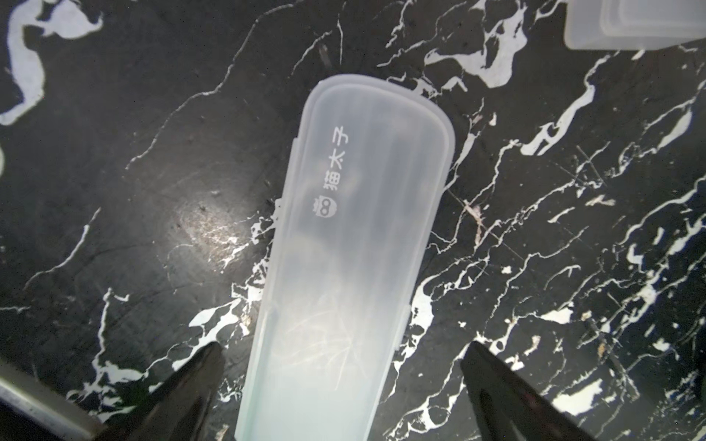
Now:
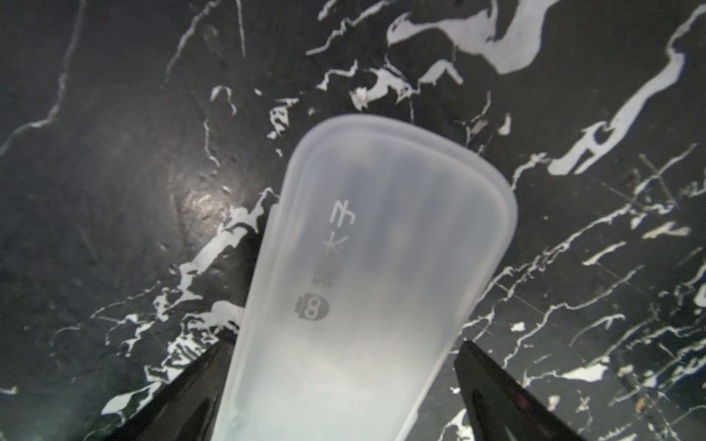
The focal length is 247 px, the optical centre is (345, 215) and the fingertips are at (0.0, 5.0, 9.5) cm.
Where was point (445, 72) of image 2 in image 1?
[457, 84]
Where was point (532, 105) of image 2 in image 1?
[508, 108]
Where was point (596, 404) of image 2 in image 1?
[567, 346]
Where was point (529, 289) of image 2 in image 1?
[513, 238]
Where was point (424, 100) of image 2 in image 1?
[444, 99]
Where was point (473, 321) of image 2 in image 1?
[474, 262]
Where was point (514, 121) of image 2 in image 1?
[498, 117]
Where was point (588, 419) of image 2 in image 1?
[563, 360]
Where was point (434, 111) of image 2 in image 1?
[450, 107]
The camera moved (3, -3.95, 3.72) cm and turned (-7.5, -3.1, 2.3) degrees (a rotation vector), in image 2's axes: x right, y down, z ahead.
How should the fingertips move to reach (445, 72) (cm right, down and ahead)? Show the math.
Same point in image 1: (457, 84)
Lens distortion: small, but non-square pixels can throw off triangulation
Depth by eye ≈ 7.7 cm
Right of the camera ≈ 3.1 cm
Down from the camera ≈ -4.2 cm
Offset = (right, down, depth) - fingertips = (3.1, -4.2, 7.7) - (0.0, 5.0, 9.5) = (3.1, -9.2, -1.8) cm
Between the fingers? no
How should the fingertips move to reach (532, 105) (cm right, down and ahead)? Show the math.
Same point in image 1: (508, 108)
Lens distortion: small, but non-square pixels can throw off triangulation
Depth by eye ≈ 8.2 cm
Right of the camera ≈ 6.3 cm
Down from the camera ≈ -3.4 cm
Offset = (right, down, depth) - fingertips = (6.3, -3.4, 8.2) - (0.0, 5.0, 9.5) = (6.3, -8.4, -1.3) cm
Between the fingers? no
